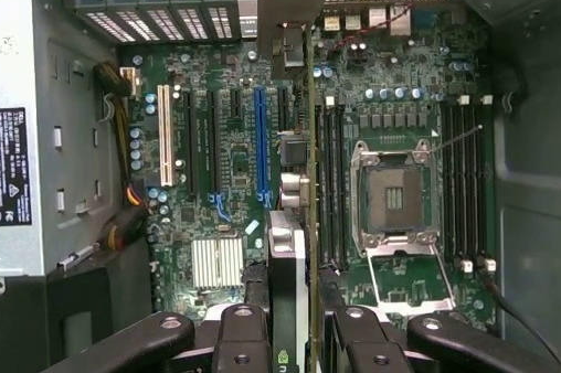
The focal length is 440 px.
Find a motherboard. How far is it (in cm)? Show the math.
Location: (404, 142)
Edges: (131, 175), (490, 165)
Size in the image = √((490 − 131)² + (175 − 165)²) = 359 px
Real size ≈ 31.6 cm
Depth = focal length × real size / size in the image = 440 × 31.6 / 359 = 38.7 cm
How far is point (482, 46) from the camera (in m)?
0.384
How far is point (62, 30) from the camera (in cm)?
27.1
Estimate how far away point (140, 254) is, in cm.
33.9
